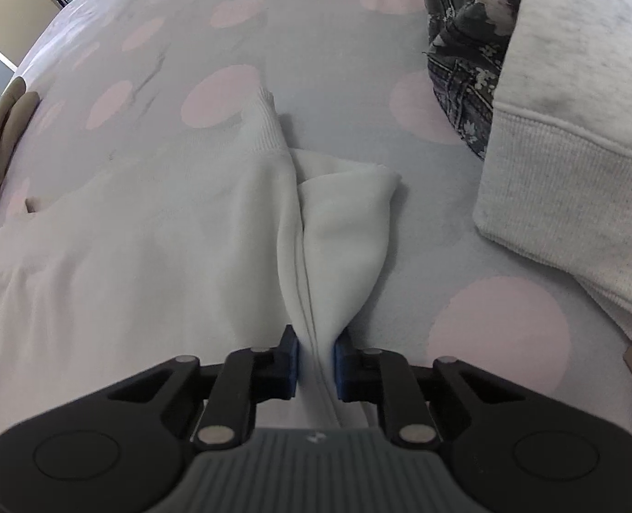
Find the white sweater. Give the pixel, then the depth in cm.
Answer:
[141,238], 18.8 cm

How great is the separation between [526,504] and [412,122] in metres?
0.201

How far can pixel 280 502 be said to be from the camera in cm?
4.1

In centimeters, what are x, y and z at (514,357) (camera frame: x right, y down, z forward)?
(9.5, 4.9, 13.8)

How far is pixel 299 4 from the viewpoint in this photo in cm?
27.0

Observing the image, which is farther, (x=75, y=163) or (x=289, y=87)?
(x=75, y=163)

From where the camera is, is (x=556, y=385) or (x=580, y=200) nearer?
(x=580, y=200)

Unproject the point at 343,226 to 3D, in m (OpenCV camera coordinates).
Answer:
(0.012, -0.013, 0.150)

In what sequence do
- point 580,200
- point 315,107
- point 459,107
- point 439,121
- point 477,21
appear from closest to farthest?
point 580,200
point 477,21
point 459,107
point 439,121
point 315,107

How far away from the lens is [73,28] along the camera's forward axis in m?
0.566

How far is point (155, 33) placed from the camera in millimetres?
343

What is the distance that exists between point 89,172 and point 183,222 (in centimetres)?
18.4

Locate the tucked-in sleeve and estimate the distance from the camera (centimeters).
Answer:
(347, 215), 15.1 centimeters

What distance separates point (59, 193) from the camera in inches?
11.15

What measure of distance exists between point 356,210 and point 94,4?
1019 millimetres

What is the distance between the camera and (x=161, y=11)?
37.2 cm

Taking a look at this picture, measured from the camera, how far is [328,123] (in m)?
0.209

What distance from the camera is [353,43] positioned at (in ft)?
0.755

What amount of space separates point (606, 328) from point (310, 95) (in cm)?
23.5

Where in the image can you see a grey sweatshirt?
[599,83]
